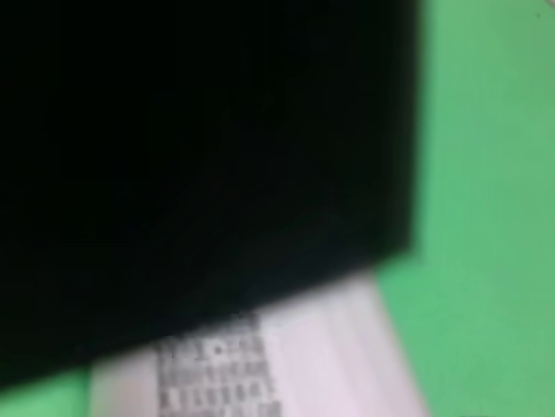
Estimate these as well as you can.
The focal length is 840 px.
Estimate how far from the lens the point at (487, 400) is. Around 13.3 inches
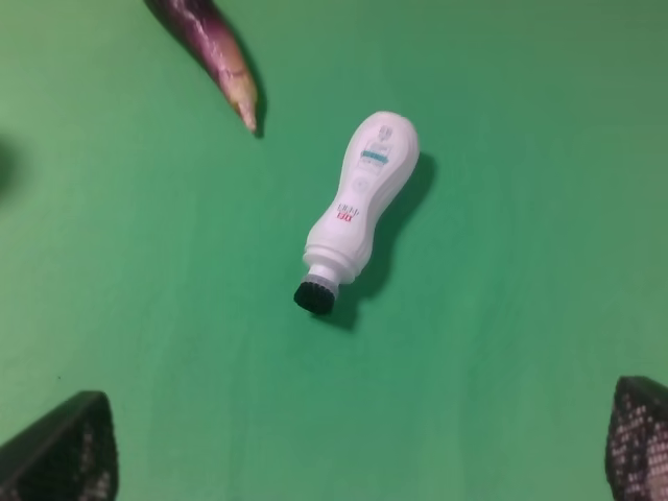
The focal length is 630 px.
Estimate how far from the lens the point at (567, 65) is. Around 19.5 inches
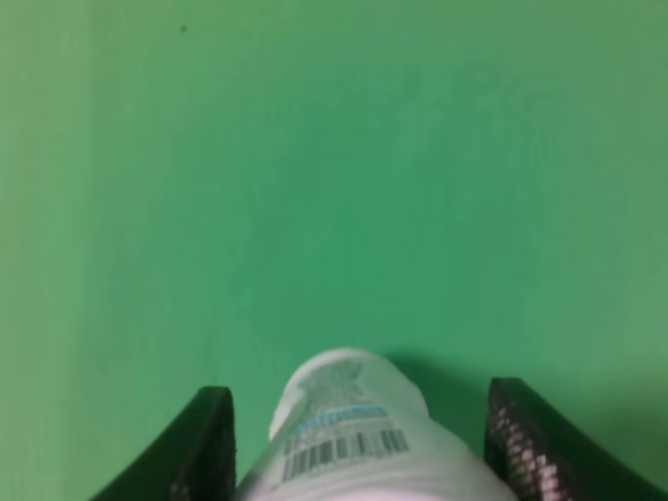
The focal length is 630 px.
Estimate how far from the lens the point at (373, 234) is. Around 8.4 inches
